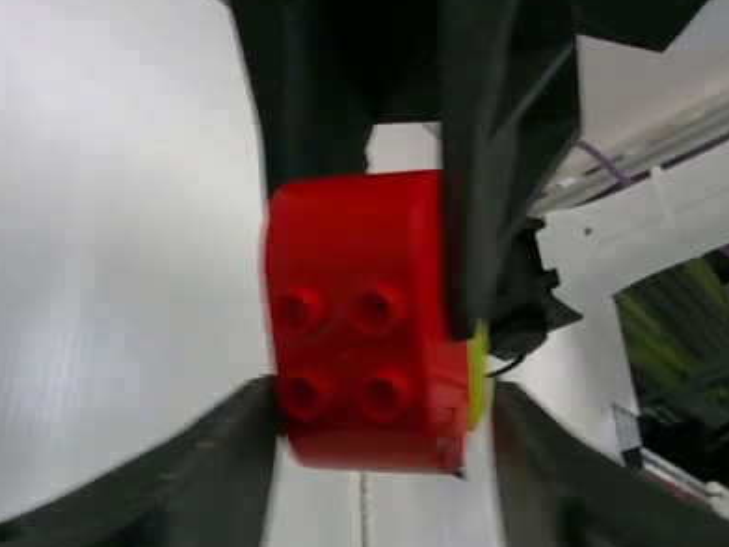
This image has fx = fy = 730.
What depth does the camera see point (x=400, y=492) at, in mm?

~545 mm.

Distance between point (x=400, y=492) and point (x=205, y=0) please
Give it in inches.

~16.6 in.

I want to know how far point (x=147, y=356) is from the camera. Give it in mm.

~423 mm.

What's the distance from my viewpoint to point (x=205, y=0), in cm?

~60.8 cm.

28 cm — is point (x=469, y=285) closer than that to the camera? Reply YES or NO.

YES.

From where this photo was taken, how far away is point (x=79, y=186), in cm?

~43.5 cm.

